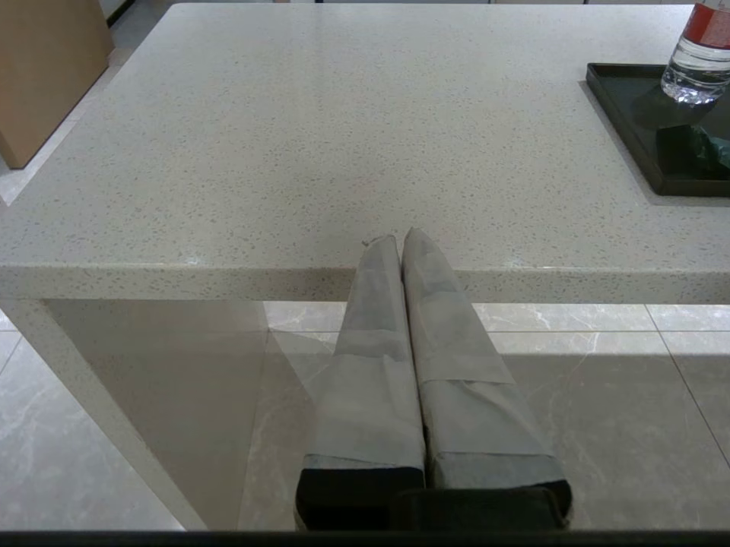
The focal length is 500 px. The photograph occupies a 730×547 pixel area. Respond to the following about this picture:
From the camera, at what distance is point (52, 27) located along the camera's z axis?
2.186 meters

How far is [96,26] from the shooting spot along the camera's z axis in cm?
257.8

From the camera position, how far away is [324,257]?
0.384m

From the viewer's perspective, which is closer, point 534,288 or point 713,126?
point 534,288

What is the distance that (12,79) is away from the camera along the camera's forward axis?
1.921 meters

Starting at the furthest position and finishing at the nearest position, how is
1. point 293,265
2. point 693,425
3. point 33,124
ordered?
point 33,124 → point 693,425 → point 293,265

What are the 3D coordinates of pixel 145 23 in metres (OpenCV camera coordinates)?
(-1.407, -1.606, 3.131)

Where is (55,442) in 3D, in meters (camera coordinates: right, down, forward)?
(-0.770, 0.422, 1.198)

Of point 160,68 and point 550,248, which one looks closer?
point 550,248

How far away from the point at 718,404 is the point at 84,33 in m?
3.030

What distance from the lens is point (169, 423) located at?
0.680 m

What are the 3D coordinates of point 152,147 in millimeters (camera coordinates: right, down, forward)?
(-212, -126, 487)

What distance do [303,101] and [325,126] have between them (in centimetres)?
6.4

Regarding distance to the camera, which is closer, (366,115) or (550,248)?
(550,248)

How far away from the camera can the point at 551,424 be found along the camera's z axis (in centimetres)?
120.0

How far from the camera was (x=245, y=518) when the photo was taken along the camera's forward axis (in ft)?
3.515

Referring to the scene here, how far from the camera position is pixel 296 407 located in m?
1.240

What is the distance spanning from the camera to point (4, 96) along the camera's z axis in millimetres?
1882

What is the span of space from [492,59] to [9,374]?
1.435 m

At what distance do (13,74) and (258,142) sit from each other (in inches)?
80.38

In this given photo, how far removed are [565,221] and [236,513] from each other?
3.187 ft

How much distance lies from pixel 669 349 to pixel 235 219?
134.8 centimetres

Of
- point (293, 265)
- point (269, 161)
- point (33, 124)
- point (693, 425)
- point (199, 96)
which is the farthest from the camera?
point (33, 124)
